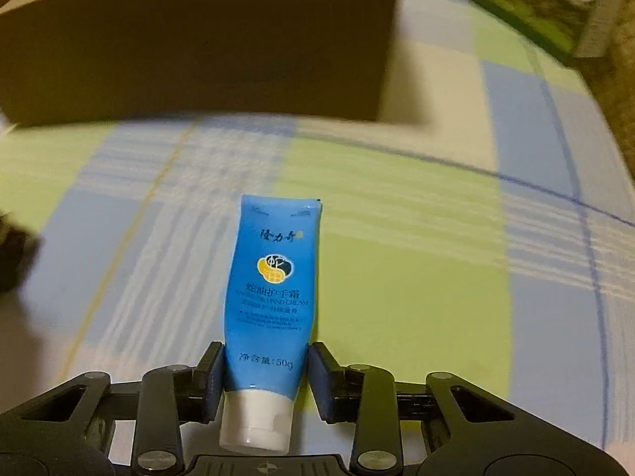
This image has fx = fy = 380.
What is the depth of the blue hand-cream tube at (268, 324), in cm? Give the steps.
Actual span: about 3.7 cm
Endpoints: (223, 321), (313, 328)
Apparent span = sqrt((313 - 223)^2 + (328 - 321)^2) = 90 px
Depth = focal length * actual span / apparent span = 380 * 3.7 / 90 = 15.6 cm
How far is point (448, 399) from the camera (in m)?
0.08
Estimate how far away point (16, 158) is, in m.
0.27
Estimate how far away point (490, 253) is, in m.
0.20
